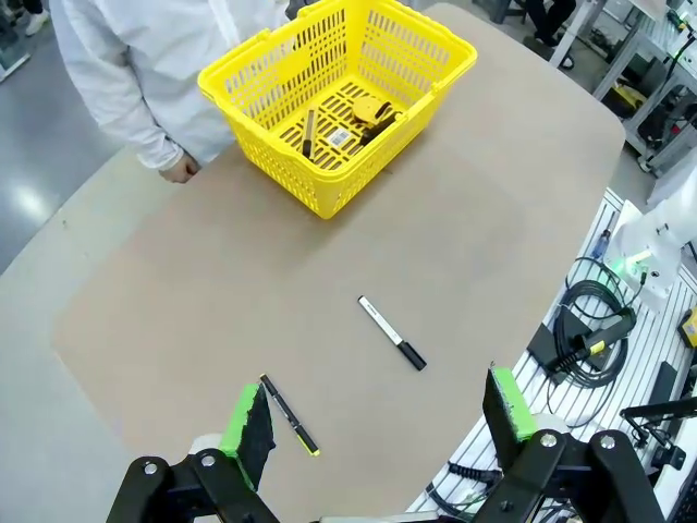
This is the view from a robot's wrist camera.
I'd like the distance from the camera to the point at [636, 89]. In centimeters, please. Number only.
196
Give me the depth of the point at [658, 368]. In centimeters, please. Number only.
75
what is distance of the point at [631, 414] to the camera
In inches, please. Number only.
24
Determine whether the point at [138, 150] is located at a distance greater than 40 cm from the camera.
Yes.
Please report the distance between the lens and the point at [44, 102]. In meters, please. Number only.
1.73
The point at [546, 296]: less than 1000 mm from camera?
Yes.
